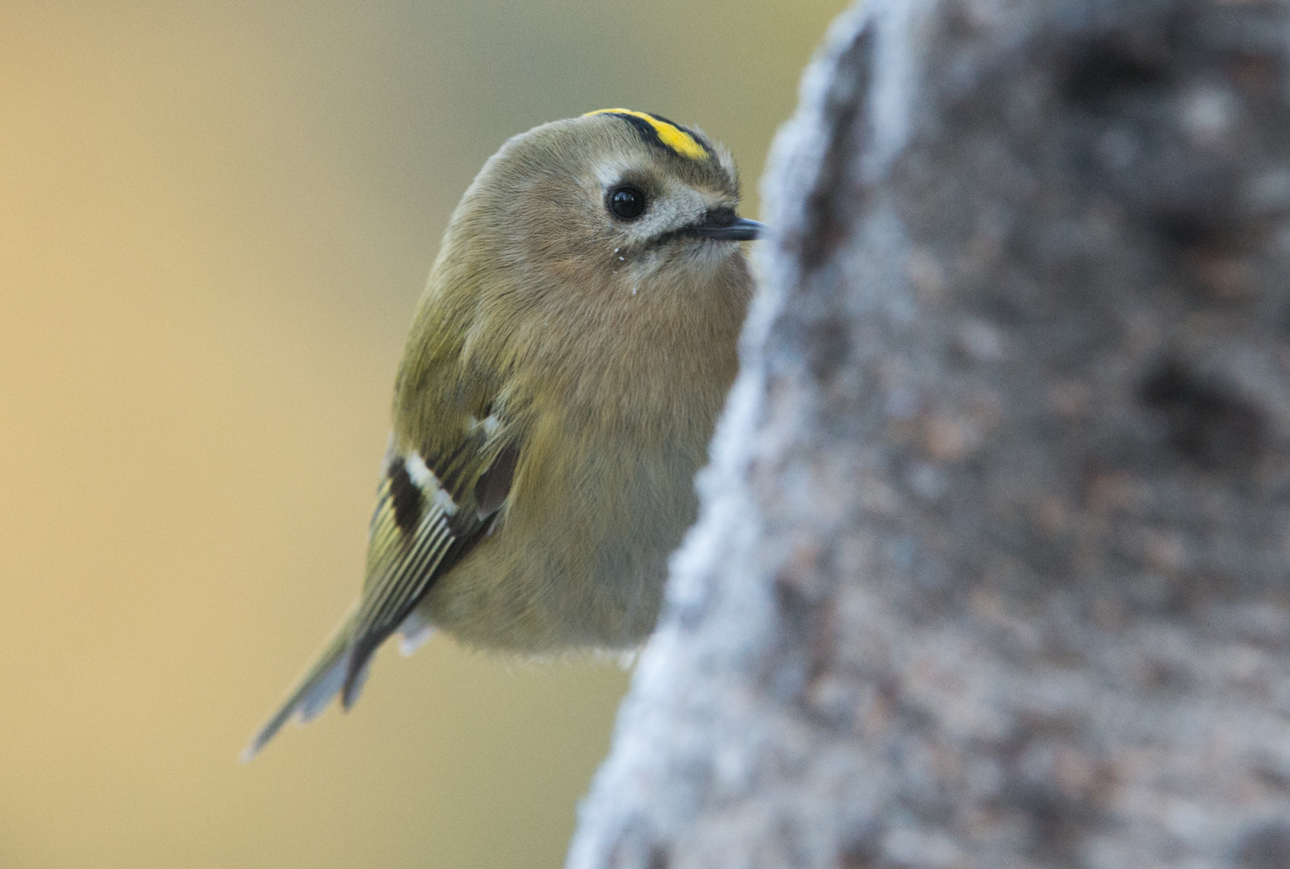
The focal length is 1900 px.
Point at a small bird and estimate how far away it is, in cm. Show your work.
Position in the image: (552, 398)
Opposite edges: (248, 758), (671, 124)
Size in the image = √((671 - 248)² + (758 - 124)²) = 762 px
Physical size ≈ 8.1 cm
Depth = focal length · physical size / size in the image = 1900 · 8.1 / 762 = 20.2 cm
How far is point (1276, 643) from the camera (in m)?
0.108
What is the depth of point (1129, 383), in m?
0.107
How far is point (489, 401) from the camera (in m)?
0.206
